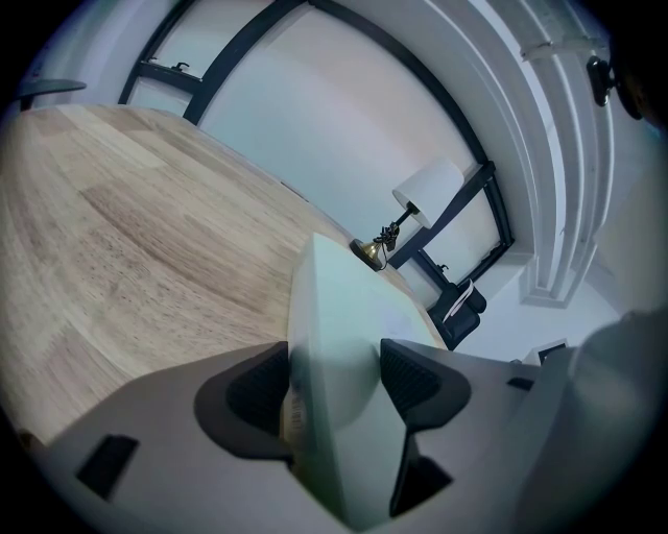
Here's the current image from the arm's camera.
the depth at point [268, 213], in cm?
26.8
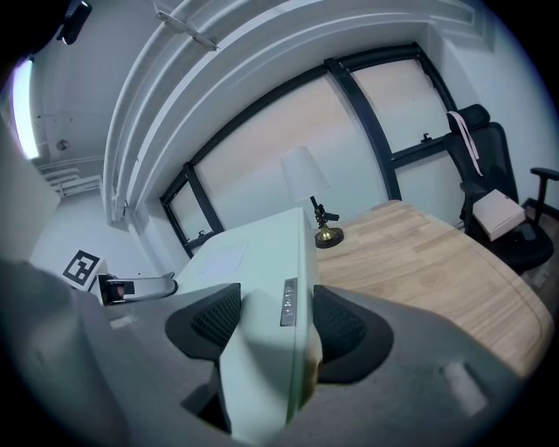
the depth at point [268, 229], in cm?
16.0
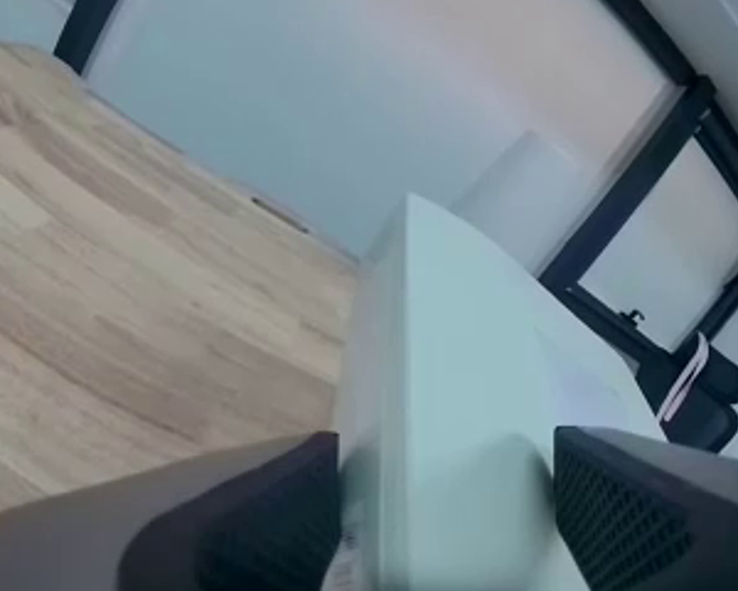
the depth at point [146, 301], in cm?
34.2
